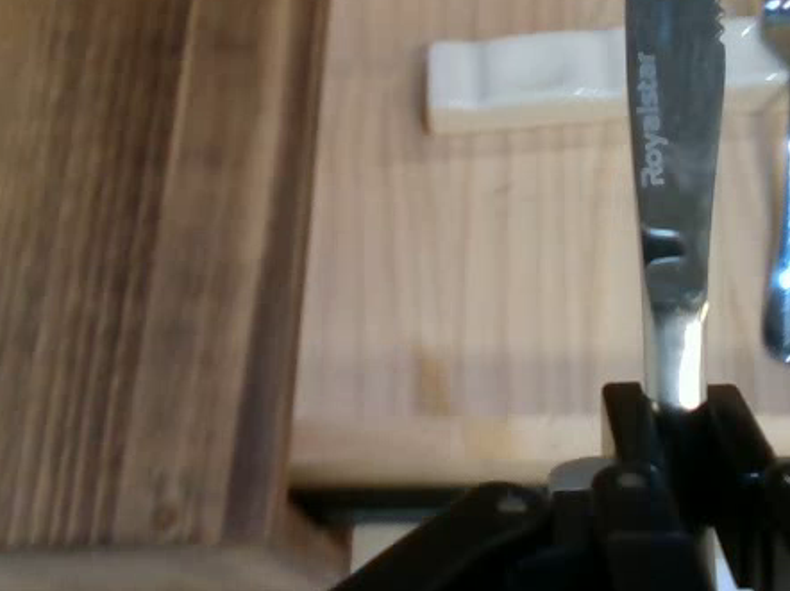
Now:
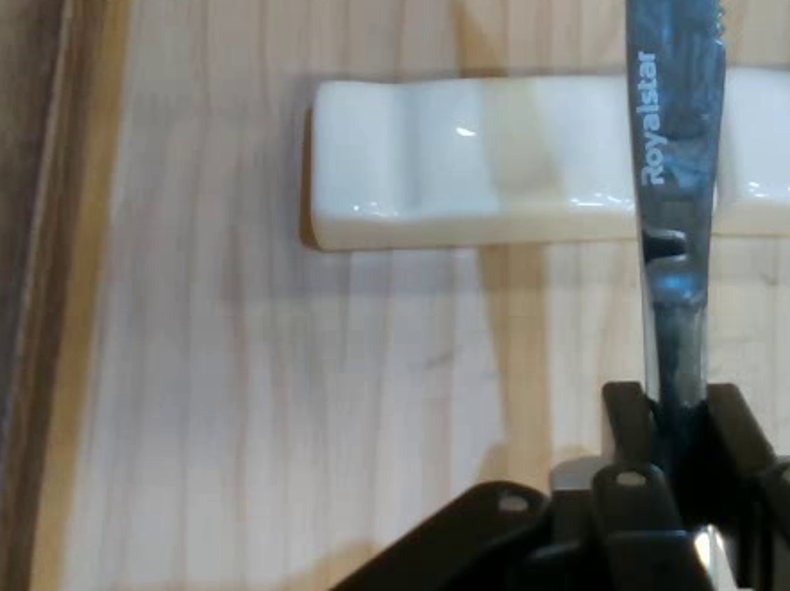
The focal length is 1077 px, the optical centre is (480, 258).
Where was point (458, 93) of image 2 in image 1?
[508, 43]
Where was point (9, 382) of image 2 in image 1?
[305, 120]
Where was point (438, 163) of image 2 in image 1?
[497, 79]
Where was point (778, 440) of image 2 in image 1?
hidden
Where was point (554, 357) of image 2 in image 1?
[568, 186]
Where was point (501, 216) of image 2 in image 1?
[533, 106]
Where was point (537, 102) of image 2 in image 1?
[553, 45]
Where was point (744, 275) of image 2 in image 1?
hidden
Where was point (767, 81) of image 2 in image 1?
hidden
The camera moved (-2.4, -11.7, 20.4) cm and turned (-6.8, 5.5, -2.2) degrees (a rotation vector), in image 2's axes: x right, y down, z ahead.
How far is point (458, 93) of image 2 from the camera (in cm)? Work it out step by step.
Match in image 1: (508, 43)
Lens distortion: small
Corrected for the turn = (508, 43) rotated by (6.8, -5.5, 2.2) degrees = (415, -95)
Disparity in y = -95 − 93 = -188 px
Pixels from centre = -95 − 258 = -353 px
Depth = (focal length × move down − pixels from centre × move ahead) / disparity = (1077 × (-11.7) − (-353) × 20.4) / (-188) = (-12600.9 − (-7201.2)) / (-188) = -5399.7 / (-188) = 28.7 cm
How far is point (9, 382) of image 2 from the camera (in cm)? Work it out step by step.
Match in image 1: (305, 120)
Lens distortion: small
Corrected for the turn = (305, 120) rotated by (6.8, -5.5, 2.2) degrees = (200, -26)
Disparity in y = -26 − 382 = -408 px
Pixels from centre = -26 − 258 = -284 px
Depth = (focal length × move down − pixels from centre × move ahead) / disparity = (1077 × (-11.7) − (-284) × 20.4) / (-408) = (-12600.9 − (-5793.6)) / (-408) = -6807.3 / (-408) = 16.7 cm
